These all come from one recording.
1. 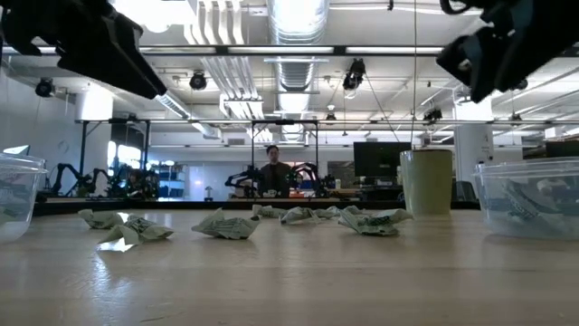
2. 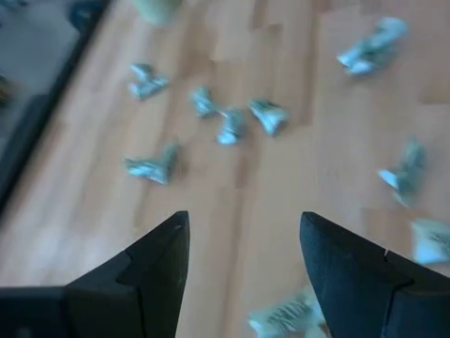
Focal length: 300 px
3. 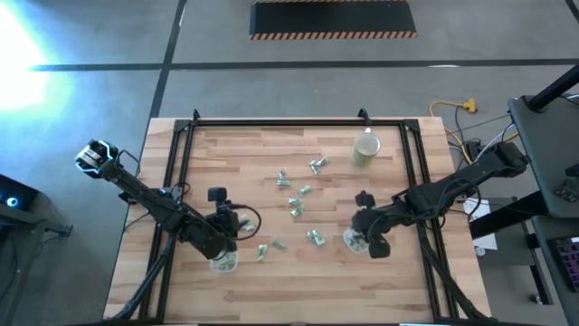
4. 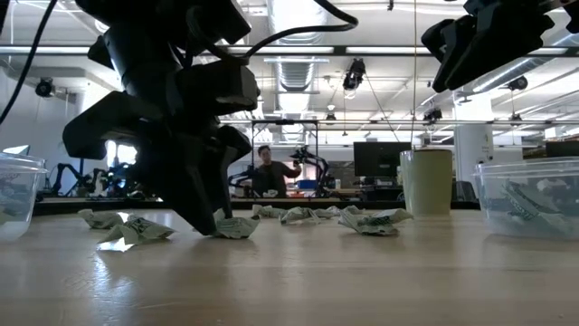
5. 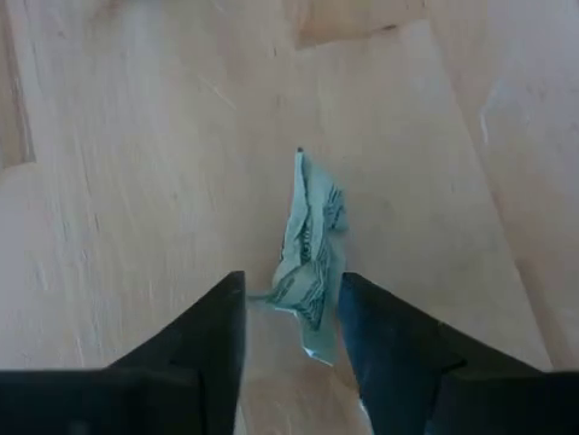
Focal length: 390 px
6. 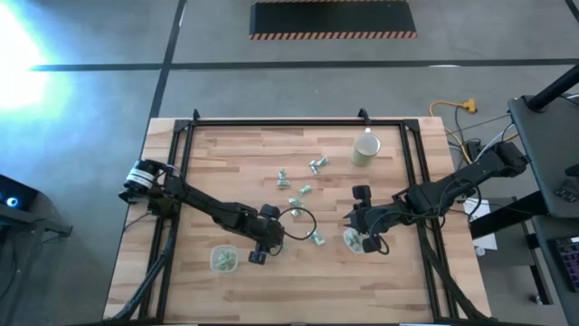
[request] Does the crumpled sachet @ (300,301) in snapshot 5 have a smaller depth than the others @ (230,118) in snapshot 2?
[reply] yes
